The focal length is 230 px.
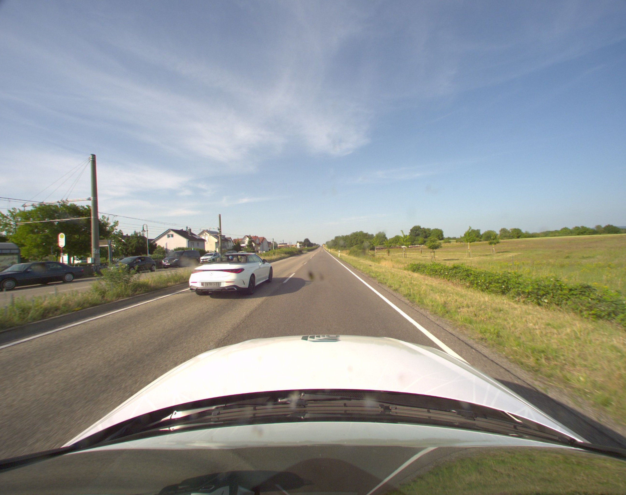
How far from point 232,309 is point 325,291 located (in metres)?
3.42

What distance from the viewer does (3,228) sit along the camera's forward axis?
41.6m

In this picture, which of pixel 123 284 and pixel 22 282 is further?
pixel 22 282

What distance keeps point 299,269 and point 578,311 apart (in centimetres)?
1403

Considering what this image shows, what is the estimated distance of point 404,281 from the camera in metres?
10.5

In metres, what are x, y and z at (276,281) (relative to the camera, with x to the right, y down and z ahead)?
(-1.89, 1.63, 10.84)

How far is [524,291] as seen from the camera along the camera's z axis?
7.55 m

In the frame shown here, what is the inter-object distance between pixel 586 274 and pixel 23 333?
21.9m

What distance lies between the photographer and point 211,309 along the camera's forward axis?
596 cm

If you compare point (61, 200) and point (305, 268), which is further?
point (61, 200)

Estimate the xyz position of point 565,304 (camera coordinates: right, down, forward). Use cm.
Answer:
(719, 166, 678)

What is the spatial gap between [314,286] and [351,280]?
2.51 metres

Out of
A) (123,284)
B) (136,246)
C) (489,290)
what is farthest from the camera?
(136,246)

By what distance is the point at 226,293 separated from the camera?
6067mm

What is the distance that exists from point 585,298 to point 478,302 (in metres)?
3.81

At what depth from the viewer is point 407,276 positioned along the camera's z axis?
12.4 m

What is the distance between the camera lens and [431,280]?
11496mm

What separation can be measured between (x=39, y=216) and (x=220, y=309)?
3879 centimetres

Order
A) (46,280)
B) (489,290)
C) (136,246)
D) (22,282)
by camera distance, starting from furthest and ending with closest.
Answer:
(136,246)
(46,280)
(22,282)
(489,290)

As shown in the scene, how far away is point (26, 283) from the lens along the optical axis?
42.0ft

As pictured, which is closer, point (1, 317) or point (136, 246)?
point (1, 317)

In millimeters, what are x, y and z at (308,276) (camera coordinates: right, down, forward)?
(-501, 1644, 12982)

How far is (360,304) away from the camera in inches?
249
